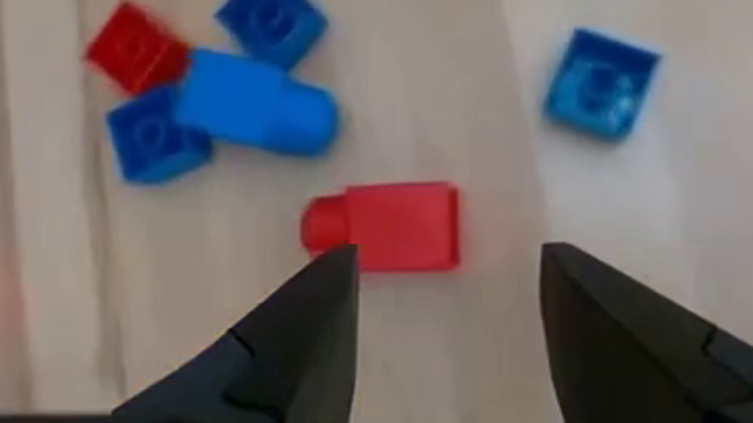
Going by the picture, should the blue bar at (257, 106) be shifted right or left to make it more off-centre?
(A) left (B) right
(A)
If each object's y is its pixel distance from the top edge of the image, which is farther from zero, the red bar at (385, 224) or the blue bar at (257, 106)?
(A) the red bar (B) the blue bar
(A)
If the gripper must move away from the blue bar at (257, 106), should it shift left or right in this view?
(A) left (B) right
(B)
